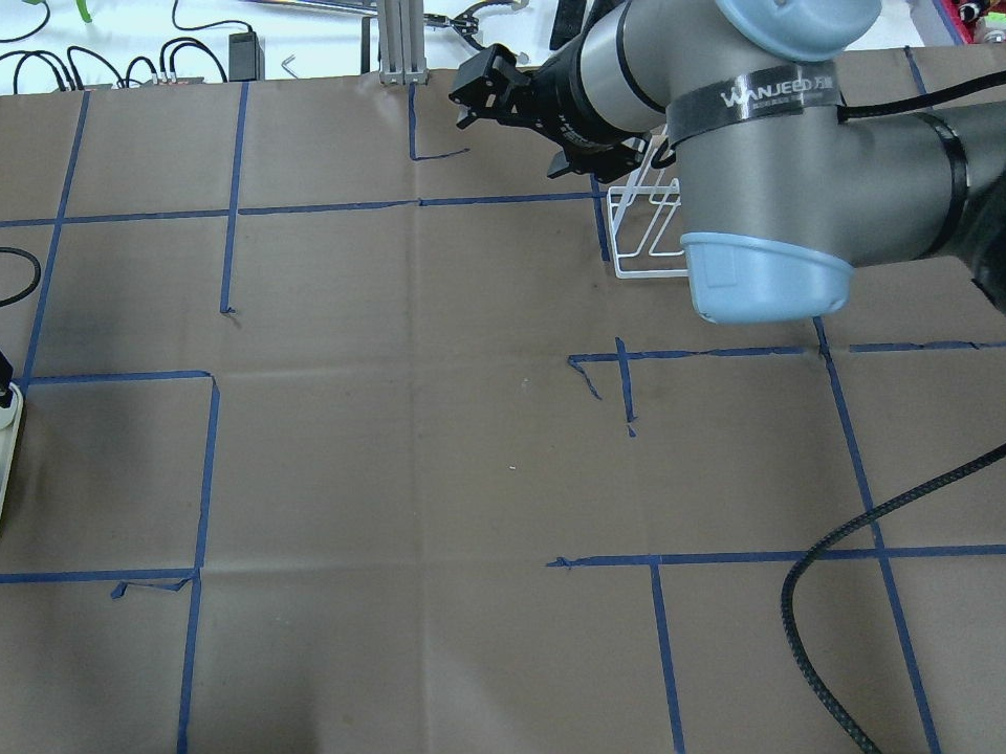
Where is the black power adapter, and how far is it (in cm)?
(246, 57), 119.7 cm
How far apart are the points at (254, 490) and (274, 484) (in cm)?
2.3
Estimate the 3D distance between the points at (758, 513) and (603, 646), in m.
0.227
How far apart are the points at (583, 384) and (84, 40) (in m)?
1.041
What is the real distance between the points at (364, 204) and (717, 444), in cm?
53.6
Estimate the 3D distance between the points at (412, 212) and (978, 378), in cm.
69.8
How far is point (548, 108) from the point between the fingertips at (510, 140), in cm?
13.9
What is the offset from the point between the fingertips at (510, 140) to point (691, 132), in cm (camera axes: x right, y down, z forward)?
5.1, 7.9, -25.9
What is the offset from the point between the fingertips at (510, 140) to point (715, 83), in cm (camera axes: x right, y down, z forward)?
5.6, 6.1, -27.5
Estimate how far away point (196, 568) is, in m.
0.798
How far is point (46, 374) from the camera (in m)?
0.907
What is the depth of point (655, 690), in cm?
72.3
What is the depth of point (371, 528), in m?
0.804
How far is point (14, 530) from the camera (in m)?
0.830
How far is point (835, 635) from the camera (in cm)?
73.9
